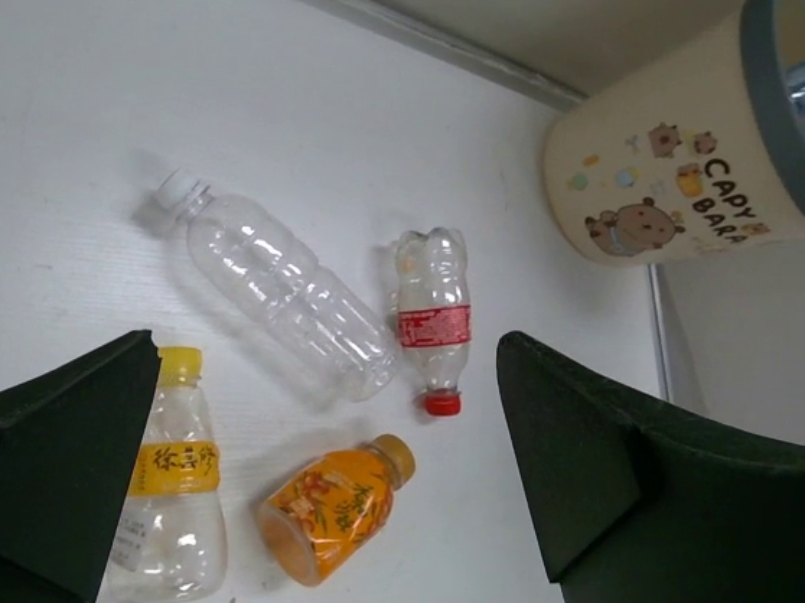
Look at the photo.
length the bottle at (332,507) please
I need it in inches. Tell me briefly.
End to end, the bottle at (332,507) spans about 4.8 in.
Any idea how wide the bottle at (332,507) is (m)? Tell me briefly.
The width across the bottle at (332,507) works out to 0.062 m.
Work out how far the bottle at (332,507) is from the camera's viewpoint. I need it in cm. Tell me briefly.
In camera coordinates, the bottle at (332,507) has a depth of 37.4 cm.
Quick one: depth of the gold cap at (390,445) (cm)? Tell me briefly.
The range from the camera to the gold cap at (390,445) is 42.8 cm.
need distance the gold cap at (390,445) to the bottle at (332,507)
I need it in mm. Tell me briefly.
The 3D distance between the gold cap at (390,445) and the bottle at (332,507) comes to 73 mm.
